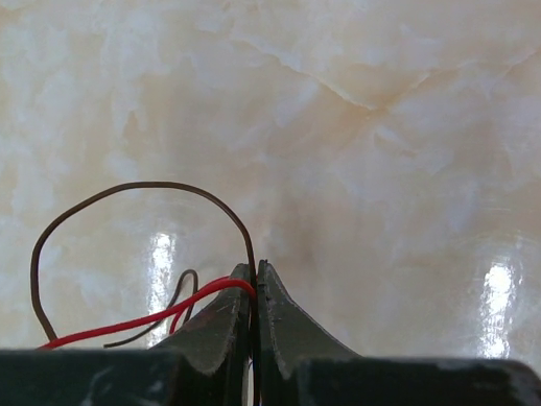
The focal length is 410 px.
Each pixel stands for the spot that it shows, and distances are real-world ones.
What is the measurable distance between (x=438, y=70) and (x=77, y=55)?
172 millimetres

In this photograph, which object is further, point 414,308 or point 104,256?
point 104,256

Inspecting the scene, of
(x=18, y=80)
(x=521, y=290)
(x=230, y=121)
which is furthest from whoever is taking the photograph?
(x=18, y=80)

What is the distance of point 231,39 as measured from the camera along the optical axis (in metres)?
0.19

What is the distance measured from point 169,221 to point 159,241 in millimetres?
11

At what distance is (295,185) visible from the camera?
182 millimetres

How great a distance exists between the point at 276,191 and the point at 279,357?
0.12 metres

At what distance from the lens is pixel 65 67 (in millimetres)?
209

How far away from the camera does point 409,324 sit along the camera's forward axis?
0.554 ft

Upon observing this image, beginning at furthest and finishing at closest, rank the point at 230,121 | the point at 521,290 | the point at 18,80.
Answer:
the point at 18,80, the point at 230,121, the point at 521,290

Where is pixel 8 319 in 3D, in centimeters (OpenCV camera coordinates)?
(-13.8, 6.2, 21.1)

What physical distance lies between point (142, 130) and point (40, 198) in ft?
0.22

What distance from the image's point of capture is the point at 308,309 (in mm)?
178

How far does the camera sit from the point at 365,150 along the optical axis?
17.6 cm

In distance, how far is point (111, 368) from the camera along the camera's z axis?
3.2cm

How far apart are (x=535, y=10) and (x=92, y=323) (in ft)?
0.79

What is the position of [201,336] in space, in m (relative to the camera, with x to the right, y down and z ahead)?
(-0.014, 0.027, 0.081)

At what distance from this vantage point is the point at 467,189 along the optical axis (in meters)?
0.17

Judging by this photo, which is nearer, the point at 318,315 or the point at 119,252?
the point at 318,315

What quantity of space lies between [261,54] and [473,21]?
89 mm

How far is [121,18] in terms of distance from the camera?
203 millimetres

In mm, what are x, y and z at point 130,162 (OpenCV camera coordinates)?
(-68, -20, 199)

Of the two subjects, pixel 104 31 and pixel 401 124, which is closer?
pixel 401 124
